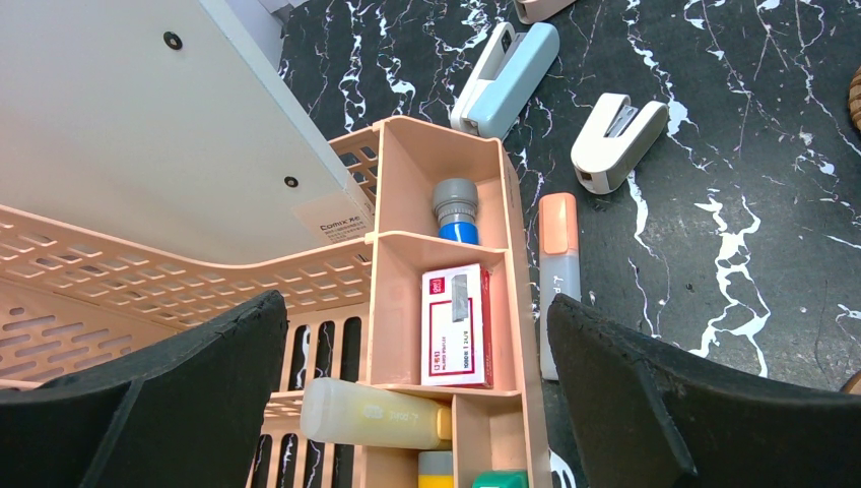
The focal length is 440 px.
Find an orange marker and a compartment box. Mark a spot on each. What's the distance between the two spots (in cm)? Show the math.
Orange marker: at (557, 275), depth ≈ 26.2 cm
Compartment box: at (390, 315), depth ≈ 23.2 cm
Difference across the image ≈ 10.0 cm
Depth difference = 26.2 − 23.2 = 3.0 cm
Distance = √(difference across the image² + depth difference²) = √(10.0² + 3.0²) = 10.4 cm
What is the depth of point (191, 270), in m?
0.274
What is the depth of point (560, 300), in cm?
14.1
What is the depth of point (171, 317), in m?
0.352
